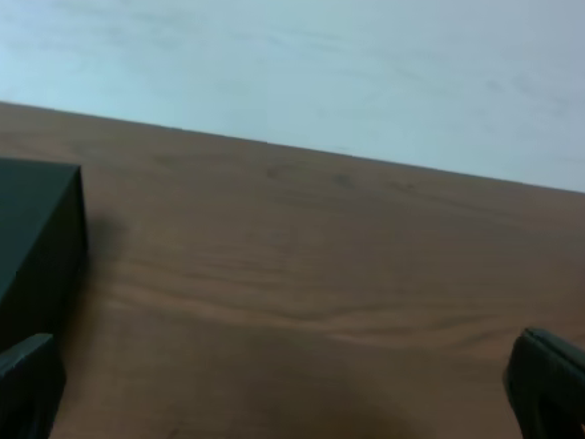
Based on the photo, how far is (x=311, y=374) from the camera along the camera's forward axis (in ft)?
0.995

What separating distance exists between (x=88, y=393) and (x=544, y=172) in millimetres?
634

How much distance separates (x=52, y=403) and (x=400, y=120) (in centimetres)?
56.3

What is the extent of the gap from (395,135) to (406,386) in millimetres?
374

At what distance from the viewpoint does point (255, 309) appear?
1.132 feet

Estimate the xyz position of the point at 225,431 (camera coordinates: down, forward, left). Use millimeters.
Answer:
(127, 257, 40)

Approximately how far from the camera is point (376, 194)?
0.543 meters

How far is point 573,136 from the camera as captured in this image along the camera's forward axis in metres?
0.604

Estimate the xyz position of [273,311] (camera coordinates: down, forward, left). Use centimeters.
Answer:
(7.4, 34.6, 1.6)

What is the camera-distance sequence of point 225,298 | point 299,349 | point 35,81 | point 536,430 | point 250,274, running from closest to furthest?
point 536,430 < point 299,349 < point 225,298 < point 250,274 < point 35,81

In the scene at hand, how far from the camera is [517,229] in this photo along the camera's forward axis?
0.534 meters

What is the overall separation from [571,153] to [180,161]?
1.743 ft

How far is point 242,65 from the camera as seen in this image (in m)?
0.544

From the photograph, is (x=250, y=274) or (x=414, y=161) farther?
(x=414, y=161)

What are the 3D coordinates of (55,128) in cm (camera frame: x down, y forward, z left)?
(-11.8, 53.4, 30.7)

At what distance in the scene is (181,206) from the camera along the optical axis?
0.443 metres

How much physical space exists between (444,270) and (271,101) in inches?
11.95

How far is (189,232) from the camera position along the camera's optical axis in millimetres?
411

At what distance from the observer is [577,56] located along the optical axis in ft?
1.796

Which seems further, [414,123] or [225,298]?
[414,123]

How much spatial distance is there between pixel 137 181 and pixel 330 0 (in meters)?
0.307

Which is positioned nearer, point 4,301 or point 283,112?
point 4,301

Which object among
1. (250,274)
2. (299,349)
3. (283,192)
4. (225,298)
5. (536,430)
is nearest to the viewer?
(536,430)
